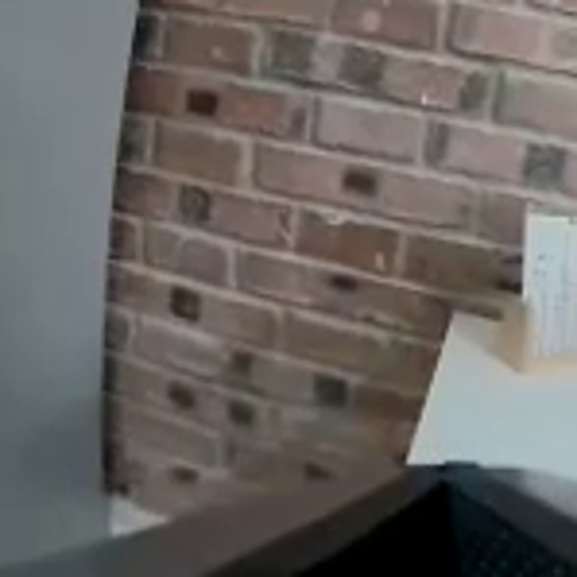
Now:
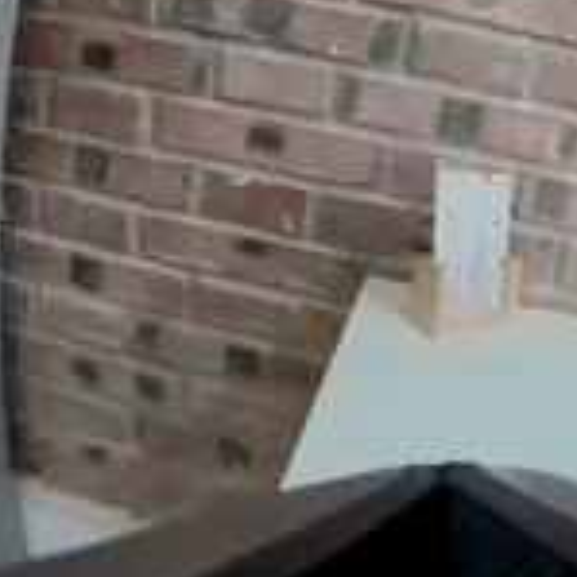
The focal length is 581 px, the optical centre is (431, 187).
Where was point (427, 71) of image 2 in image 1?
[513, 119]
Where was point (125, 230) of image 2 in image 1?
[224, 265]
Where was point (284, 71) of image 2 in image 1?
[378, 119]
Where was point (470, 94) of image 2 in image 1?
[554, 140]
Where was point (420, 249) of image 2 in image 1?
[506, 288]
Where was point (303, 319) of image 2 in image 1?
[392, 353]
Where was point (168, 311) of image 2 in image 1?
[262, 342]
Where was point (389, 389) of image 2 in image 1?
[480, 422]
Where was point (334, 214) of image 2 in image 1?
[424, 254]
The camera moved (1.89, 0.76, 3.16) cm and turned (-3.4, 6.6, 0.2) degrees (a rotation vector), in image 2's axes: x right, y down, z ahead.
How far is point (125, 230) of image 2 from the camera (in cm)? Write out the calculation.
Match in image 1: (224, 265)
Lens distortion: too large to triangulate
Depth by eye ≈ 56.0 cm
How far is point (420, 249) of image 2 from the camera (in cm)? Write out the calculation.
Match in image 1: (506, 288)
Lens distortion: small
With the camera's turn undone = (506, 288) rotated by (3.4, -6.6, -0.2) degrees = (439, 252)
Disparity in x = 439 − 420 = 19 px
Pixels from centre = 439 − 431 = 8 px
Depth = (focal length × move right − pixels from centre × move ahead) ÷ disparity = (581 × 1.89 − 8 × 3.16) ÷ 19 = (1098.09 − 25.28) ÷ 19 = 1072.81 ÷ 19 = 56.5 cm
